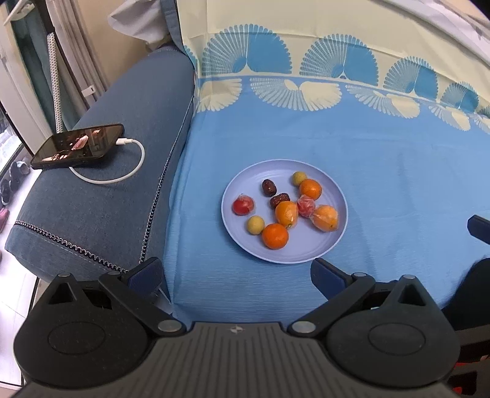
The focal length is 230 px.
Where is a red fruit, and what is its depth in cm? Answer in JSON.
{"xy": [244, 205], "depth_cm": 34.8}
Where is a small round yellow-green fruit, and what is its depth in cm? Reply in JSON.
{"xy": [256, 224], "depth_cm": 33.2}
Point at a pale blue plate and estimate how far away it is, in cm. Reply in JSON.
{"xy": [308, 243], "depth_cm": 32.3}
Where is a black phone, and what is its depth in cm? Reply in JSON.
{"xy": [79, 147], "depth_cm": 25.2}
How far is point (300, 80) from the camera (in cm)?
59.9
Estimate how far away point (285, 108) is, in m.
0.551
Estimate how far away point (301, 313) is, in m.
0.269
